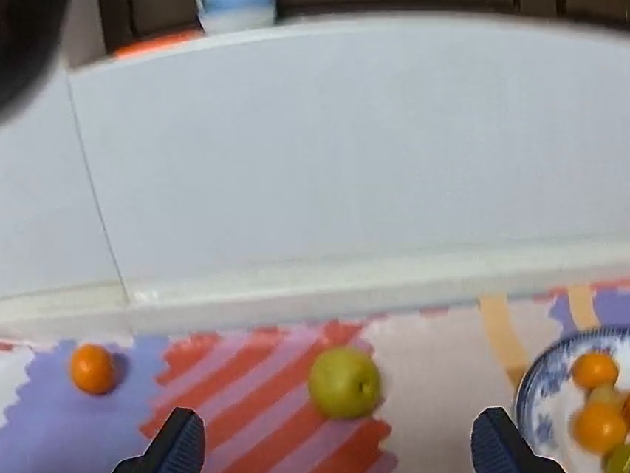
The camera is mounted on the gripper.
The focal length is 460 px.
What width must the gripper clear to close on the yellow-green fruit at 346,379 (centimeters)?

Around 4.8 centimetres

